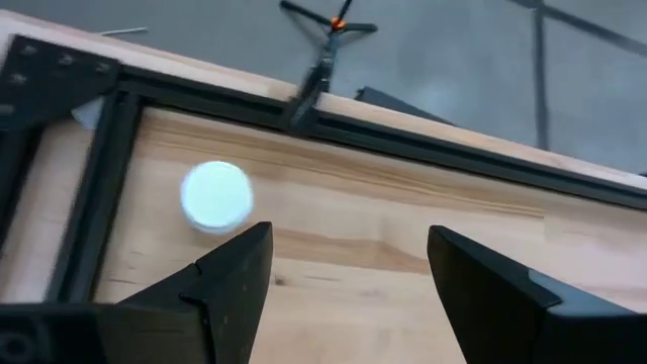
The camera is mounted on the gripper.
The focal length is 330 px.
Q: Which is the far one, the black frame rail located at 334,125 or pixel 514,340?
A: the black frame rail located at 334,125
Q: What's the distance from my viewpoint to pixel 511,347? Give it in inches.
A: 2.7 inches
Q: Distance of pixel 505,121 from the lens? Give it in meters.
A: 1.487 meters
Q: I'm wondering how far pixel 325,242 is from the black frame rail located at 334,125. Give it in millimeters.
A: 93 millimeters
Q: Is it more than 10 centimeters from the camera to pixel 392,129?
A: yes
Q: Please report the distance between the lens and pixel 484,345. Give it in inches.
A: 3.0 inches
